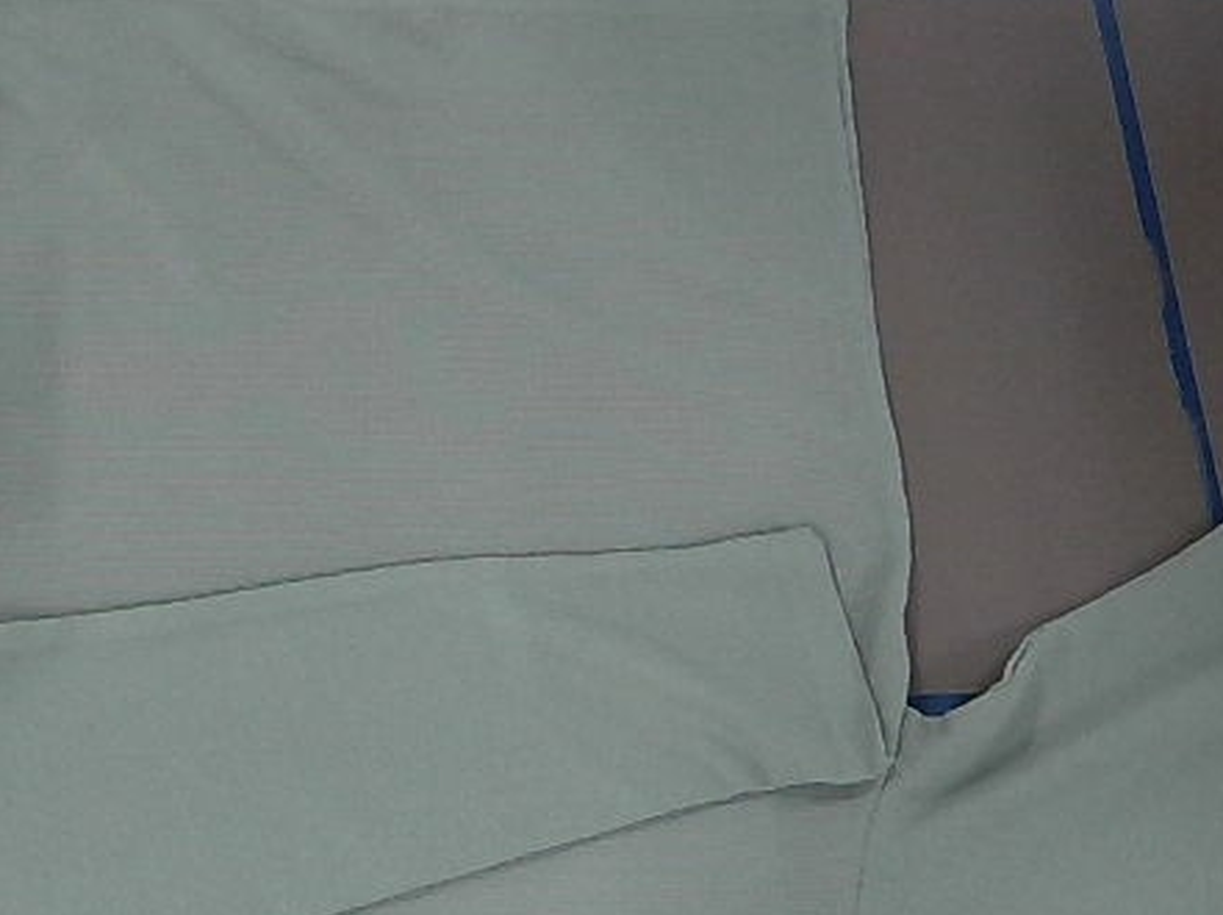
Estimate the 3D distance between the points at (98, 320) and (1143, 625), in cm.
50.5
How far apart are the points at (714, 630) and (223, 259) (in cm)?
29.4
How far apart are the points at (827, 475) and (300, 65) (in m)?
0.338
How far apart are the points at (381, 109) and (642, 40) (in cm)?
14.3
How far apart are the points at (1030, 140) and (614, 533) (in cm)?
31.1
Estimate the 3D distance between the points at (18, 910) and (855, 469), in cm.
41.9
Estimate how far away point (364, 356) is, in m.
0.907
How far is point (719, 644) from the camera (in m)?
0.852
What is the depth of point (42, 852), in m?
0.803
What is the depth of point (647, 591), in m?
0.855
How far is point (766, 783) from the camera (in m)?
0.823
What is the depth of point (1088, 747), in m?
0.830
